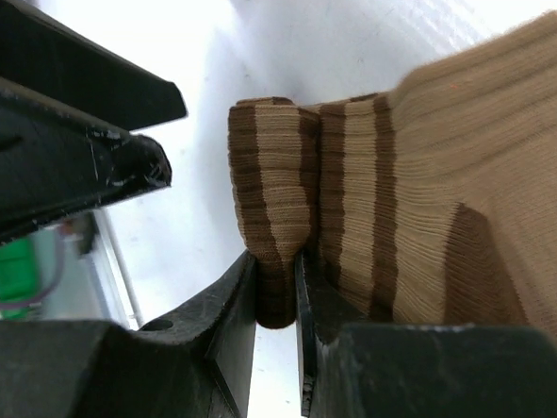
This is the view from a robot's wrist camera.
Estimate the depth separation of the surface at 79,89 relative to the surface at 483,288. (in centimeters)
5.5 cm
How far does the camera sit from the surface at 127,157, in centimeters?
9.7 cm
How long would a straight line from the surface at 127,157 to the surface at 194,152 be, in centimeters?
12.2 cm
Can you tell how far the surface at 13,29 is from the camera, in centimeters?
12.7 cm
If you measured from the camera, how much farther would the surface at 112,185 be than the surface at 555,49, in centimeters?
2.3 cm
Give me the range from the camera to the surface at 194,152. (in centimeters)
21.8 cm
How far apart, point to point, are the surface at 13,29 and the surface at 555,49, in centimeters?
15.9 cm
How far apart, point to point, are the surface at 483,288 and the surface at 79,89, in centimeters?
14.8 cm
